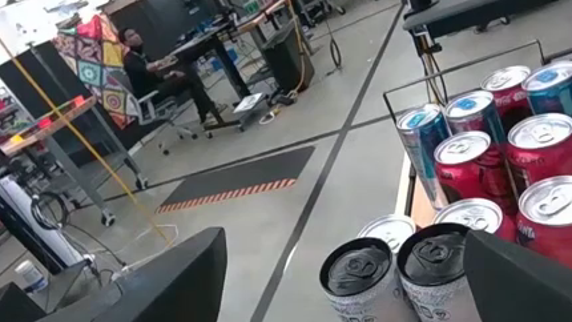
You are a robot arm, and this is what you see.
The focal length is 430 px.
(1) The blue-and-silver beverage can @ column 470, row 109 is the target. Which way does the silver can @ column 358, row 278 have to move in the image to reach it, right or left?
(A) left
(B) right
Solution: B
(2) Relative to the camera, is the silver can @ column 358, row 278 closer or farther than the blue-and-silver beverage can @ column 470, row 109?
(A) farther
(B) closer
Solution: B
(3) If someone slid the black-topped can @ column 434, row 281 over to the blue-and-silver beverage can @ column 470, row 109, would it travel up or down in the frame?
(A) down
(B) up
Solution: B
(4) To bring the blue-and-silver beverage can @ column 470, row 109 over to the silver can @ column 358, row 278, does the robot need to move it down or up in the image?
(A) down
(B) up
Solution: A
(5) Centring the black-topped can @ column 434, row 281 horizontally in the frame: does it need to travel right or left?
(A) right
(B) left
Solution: B
